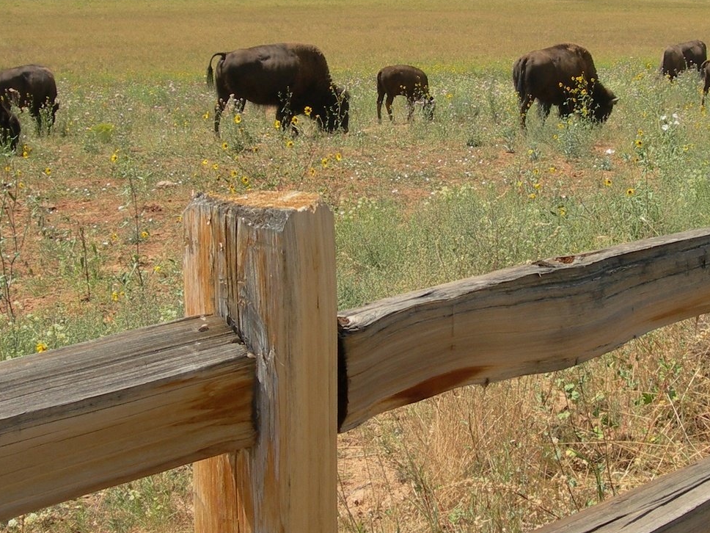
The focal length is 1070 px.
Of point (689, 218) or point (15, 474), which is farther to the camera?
point (689, 218)

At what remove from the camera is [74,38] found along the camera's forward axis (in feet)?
120

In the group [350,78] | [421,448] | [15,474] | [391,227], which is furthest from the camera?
[350,78]

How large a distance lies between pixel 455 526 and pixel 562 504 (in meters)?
0.47

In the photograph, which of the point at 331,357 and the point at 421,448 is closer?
the point at 331,357

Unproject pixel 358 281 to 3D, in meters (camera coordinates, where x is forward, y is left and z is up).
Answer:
(7.06, -0.03, -0.09)

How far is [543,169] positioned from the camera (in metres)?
11.4

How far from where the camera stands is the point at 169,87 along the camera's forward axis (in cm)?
2158

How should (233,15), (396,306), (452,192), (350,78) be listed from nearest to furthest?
1. (396,306)
2. (452,192)
3. (350,78)
4. (233,15)

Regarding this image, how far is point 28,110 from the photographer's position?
16775 mm

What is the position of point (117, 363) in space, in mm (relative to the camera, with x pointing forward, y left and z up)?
(1463, 310, -126)

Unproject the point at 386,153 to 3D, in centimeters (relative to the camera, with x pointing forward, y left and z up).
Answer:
(1404, -41, 148)

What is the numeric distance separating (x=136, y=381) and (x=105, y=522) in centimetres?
292

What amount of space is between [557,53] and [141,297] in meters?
10.9

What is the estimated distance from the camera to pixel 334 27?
138 ft

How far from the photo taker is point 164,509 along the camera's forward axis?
13.6 feet

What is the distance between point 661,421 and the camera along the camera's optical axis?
180 inches

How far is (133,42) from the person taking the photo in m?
35.8

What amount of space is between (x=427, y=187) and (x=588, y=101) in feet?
16.7

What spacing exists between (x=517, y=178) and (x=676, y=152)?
2.29 m

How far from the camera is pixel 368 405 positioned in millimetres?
1697

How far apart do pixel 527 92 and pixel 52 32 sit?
26.6m

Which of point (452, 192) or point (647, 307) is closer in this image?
point (647, 307)
